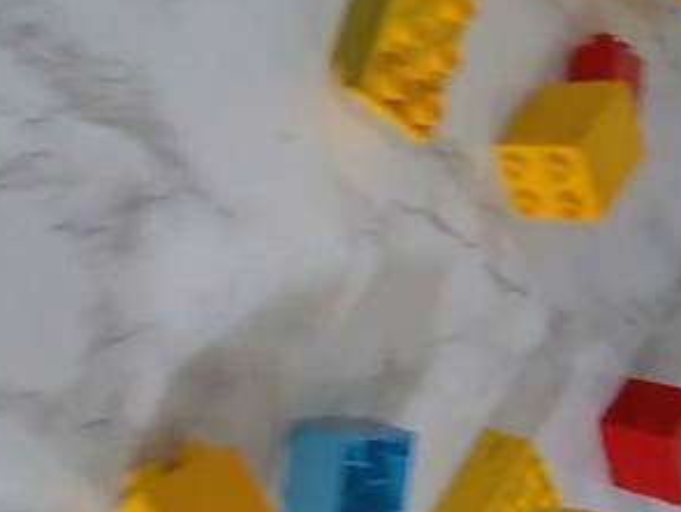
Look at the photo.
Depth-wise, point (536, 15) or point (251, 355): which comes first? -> point (251, 355)
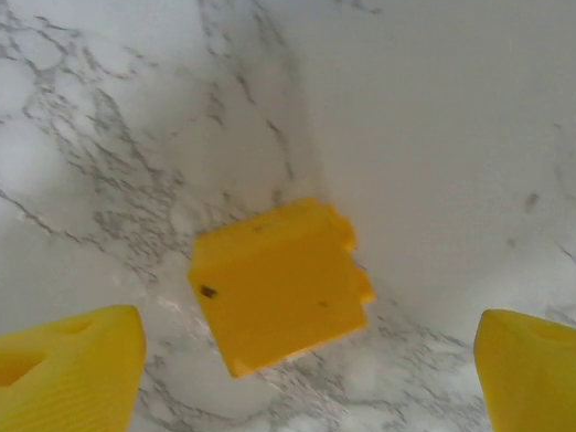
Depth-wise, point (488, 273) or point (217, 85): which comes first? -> point (217, 85)
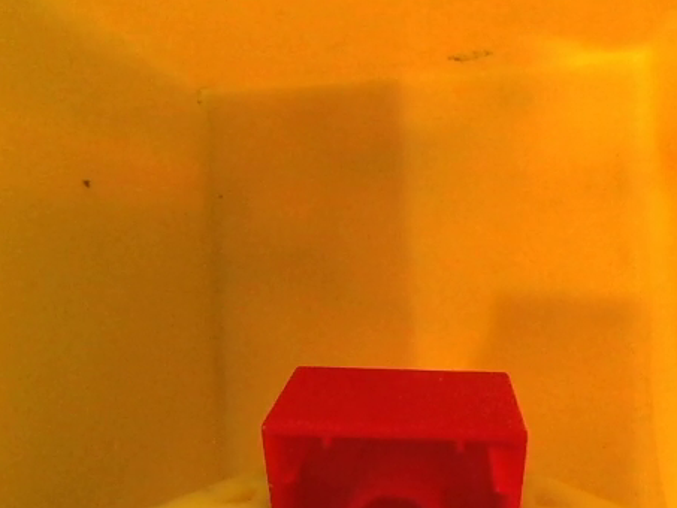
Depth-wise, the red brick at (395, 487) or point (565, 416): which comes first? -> the red brick at (395, 487)
